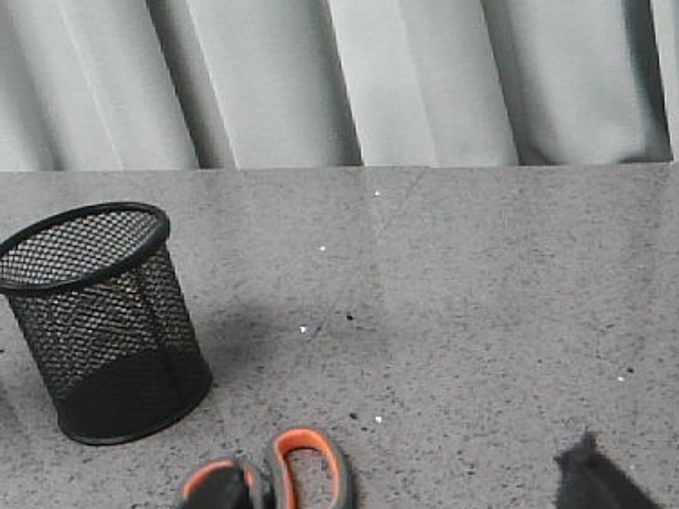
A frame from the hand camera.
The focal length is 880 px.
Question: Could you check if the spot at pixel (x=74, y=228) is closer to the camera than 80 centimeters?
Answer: Yep.

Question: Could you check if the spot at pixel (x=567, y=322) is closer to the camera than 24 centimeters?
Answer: Nope.

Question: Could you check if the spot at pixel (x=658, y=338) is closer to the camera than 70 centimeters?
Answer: Yep.

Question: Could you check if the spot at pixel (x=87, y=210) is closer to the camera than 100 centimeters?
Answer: Yep.

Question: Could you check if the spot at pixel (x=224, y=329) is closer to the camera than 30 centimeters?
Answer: Nope.

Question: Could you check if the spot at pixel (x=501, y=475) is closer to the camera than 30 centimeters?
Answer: Nope.

